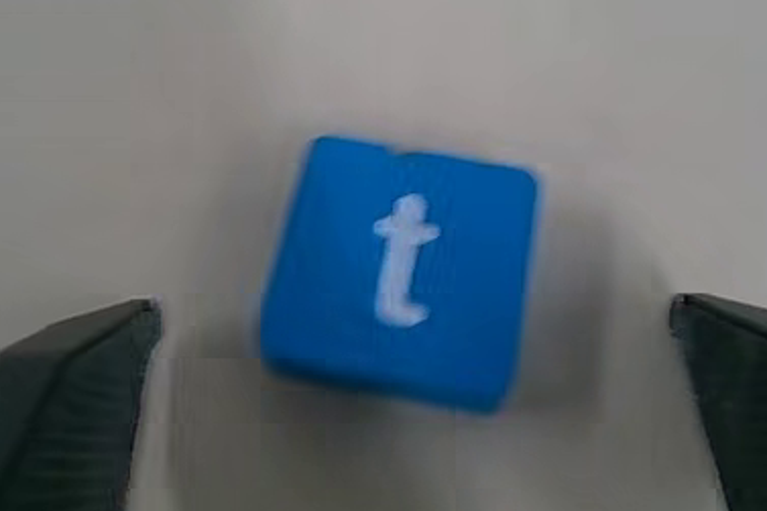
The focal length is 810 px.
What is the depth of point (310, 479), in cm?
10.9
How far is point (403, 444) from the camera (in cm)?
11.1
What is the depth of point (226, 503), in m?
0.11
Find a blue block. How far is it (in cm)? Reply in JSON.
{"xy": [397, 286], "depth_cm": 10.3}
